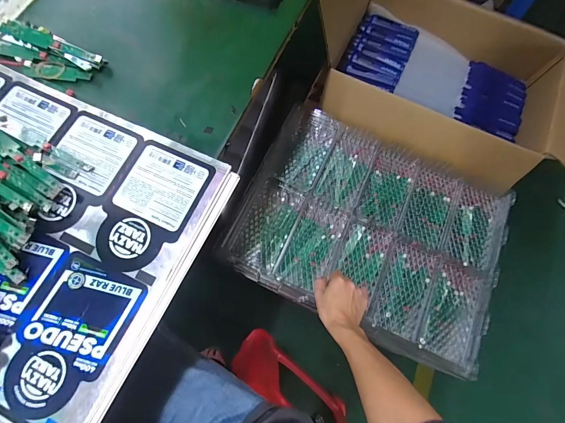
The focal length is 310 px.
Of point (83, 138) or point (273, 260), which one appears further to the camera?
point (273, 260)

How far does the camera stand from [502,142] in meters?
0.748

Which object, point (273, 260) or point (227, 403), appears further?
point (273, 260)

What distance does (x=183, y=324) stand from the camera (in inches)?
40.64

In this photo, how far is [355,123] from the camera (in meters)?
0.807

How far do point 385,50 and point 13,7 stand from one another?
871 millimetres

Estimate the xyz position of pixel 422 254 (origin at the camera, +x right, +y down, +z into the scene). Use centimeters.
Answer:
(30.6, 9.5, 67.2)

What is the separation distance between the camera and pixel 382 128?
2.703ft

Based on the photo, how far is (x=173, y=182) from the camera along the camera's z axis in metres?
0.344

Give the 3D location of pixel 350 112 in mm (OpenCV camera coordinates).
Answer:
(176, -258, 798)

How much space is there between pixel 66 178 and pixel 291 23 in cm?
36.1

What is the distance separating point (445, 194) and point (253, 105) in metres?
0.688

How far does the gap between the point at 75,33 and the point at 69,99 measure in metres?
0.105

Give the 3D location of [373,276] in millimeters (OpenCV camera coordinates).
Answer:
(191, 136, 646)

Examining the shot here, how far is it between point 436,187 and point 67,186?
0.723 m

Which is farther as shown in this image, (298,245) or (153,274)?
(298,245)

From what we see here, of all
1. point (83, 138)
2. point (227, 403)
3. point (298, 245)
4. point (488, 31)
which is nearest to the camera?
point (83, 138)

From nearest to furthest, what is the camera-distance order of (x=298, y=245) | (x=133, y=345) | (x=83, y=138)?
(x=133, y=345) < (x=83, y=138) < (x=298, y=245)

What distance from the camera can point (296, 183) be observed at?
2.348 ft

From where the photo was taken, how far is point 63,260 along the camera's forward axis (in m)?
0.321

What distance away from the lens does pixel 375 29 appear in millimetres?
957

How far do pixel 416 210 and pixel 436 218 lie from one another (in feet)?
0.161

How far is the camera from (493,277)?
25.93 inches
